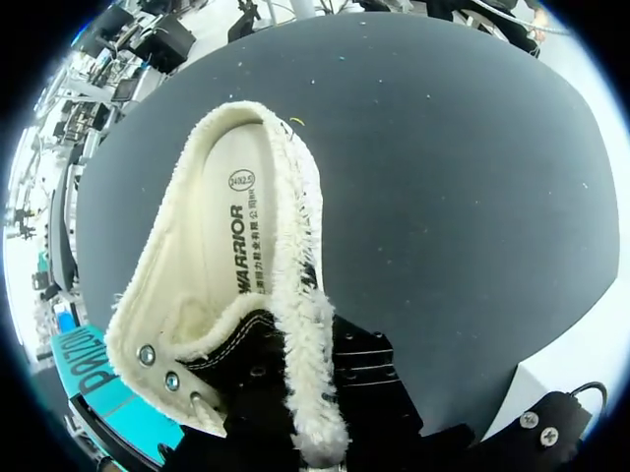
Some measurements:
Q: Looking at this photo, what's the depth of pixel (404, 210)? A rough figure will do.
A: approximately 118 millimeters
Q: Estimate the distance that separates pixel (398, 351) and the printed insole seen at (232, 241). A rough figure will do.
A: approximately 128 millimeters
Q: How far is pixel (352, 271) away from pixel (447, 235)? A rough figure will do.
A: approximately 66 millimeters
